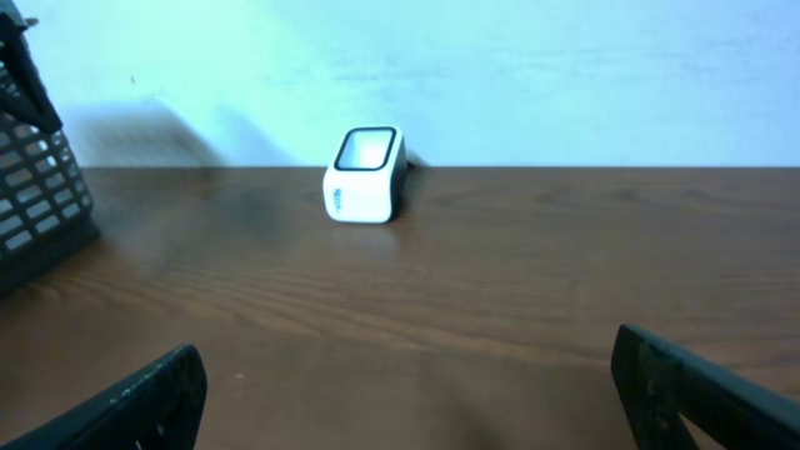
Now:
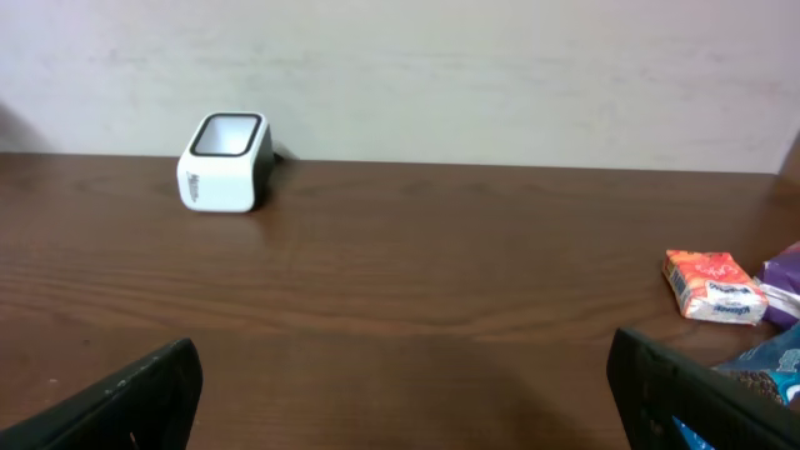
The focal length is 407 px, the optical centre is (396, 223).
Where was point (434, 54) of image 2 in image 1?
[576, 49]
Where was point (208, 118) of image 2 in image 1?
[348, 132]
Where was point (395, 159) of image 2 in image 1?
[530, 162]
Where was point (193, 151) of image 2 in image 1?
[336, 166]
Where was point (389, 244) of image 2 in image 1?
[528, 260]
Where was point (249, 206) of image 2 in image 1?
[386, 218]
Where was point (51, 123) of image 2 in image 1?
[224, 141]
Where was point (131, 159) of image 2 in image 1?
[284, 170]
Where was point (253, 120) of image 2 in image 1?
[389, 133]
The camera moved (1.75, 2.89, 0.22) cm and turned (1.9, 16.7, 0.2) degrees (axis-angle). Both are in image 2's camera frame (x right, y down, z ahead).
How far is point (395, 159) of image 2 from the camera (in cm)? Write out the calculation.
Match in image 1: (530, 162)
Lens distortion: small
Corrected for the turn = (530, 162) rotated by (-1.9, -16.7, -0.2) degrees = (406, 178)
Shift in y = 178 - 159 = 19 px
Pixels from centre = 178 - 223 = -45 px
Depth = (focal length * move down - pixels from centre * move ahead) / shift = (407 * 2.89 - (-45) * 0.22) / 19 = (1176.23 - (-9.9)) / 19 = 1186.13 / 19 = 62.4 cm
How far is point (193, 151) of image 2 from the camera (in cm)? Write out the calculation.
Match in image 1: (336, 166)
Lens distortion: small
Corrected for the turn = (336, 166) rotated by (-1.9, -16.7, -0.2) degrees = (206, 176)
Shift in y = 176 - 151 = 25 px
Pixels from centre = 176 - 223 = -47 px
Depth = (focal length * move down - pixels from centre * move ahead) / shift = (407 * 2.89 - (-47) * 0.22) / 25 = (1176.23 - (-10.34)) / 25 = 1186.57 / 25 = 47.5 cm
